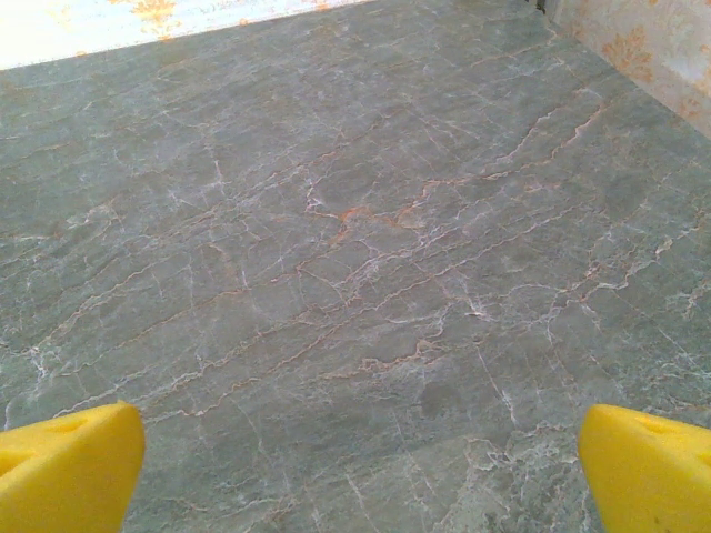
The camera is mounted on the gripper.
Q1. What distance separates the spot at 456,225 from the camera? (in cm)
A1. ~21.4 cm.

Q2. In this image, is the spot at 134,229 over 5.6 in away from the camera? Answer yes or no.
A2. Yes.

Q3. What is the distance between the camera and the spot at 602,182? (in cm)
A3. ~22.6 cm.

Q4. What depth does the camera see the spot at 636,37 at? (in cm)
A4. ~33.3 cm.

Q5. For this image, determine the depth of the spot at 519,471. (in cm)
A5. ~14.3 cm.

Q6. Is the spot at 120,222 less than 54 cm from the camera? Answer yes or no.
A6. Yes.

